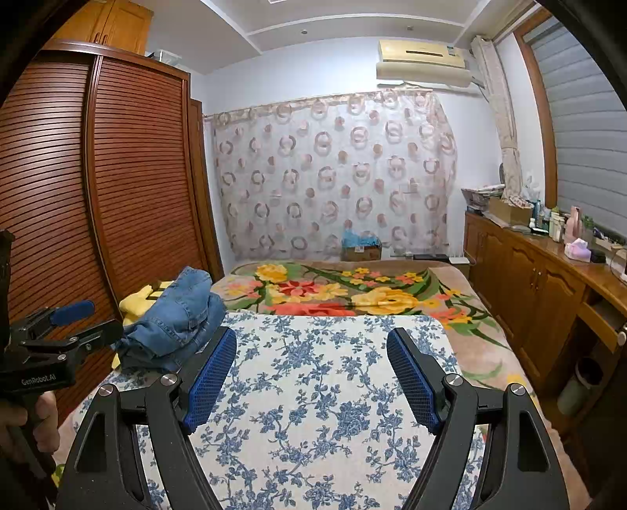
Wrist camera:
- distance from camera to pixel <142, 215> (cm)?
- 93.4 centimeters.
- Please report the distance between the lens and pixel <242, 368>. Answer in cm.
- 41.6 centimeters.
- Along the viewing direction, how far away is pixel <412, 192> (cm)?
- 193.7 centimeters.
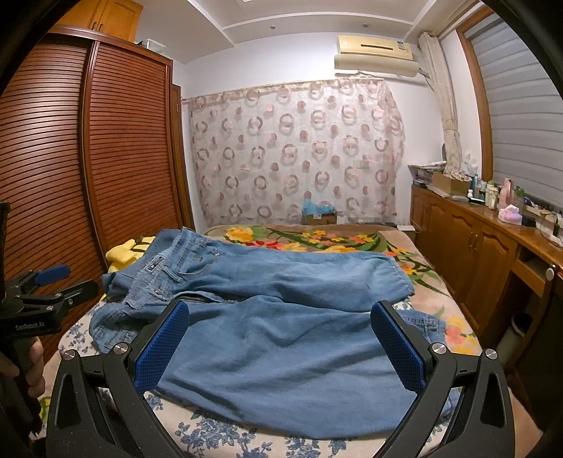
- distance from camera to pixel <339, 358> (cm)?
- 22.3 centimeters.
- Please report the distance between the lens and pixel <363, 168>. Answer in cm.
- 197.1 centimeters.
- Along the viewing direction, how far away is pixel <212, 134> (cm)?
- 214.3 centimeters.
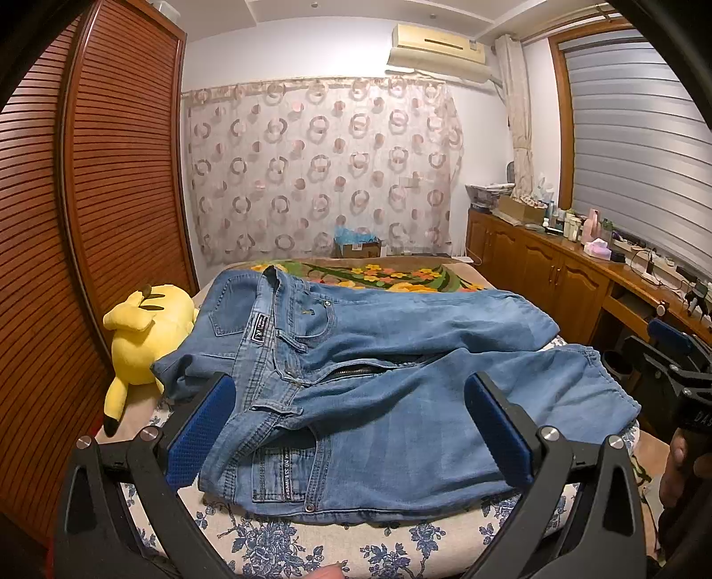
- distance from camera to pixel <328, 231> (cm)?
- 214.4 centimeters.
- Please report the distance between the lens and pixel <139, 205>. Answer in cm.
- 76.0 centimeters.
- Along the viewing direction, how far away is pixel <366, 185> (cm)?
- 202.2 centimeters.
